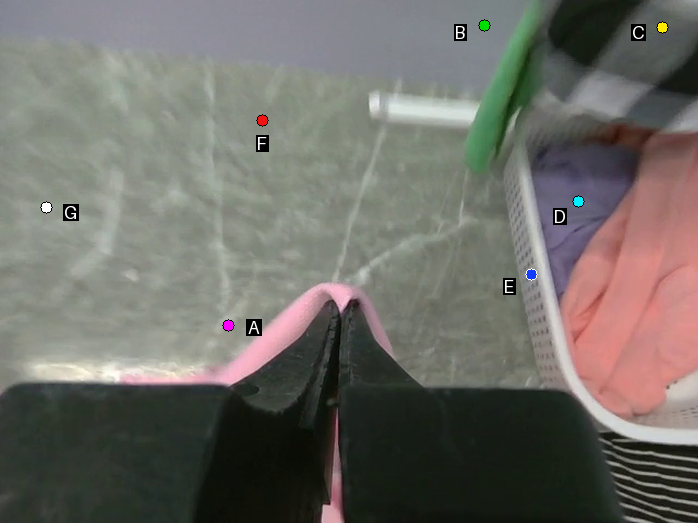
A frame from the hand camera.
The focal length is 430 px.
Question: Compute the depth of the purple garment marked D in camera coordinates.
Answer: About 45.0 cm.

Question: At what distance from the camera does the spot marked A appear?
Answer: About 41.7 cm.

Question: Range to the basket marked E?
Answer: About 42.8 cm.

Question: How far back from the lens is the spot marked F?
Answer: About 50.7 cm.

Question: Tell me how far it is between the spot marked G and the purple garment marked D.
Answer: About 55.4 cm.

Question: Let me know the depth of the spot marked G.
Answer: About 43.6 cm.

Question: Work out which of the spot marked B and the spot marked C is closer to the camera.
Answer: The spot marked C.

